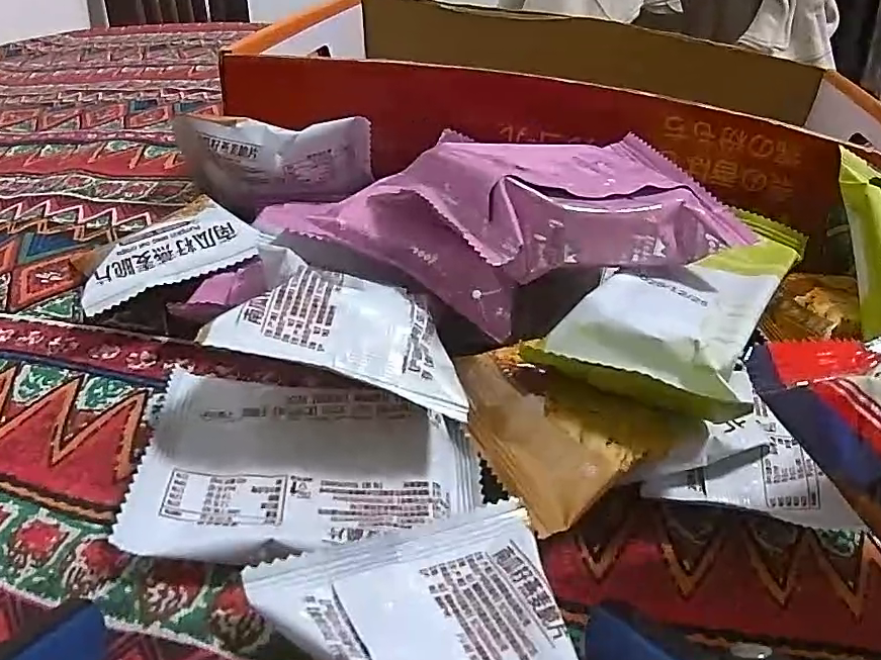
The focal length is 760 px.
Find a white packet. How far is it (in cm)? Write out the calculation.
Pixel: (250, 471)
Opposite edges: (141, 460), (480, 495)
Span in the image = sqrt((480 - 141)^2 + (495 - 460)^2) = 341 px
Actual span ≈ 8.1 cm
Distance from the camera = focal length * actual span / span in the image = 760 * 8.1 / 341 = 18.1 cm
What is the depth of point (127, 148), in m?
0.39
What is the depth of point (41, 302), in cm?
26.3
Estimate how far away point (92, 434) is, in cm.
20.4
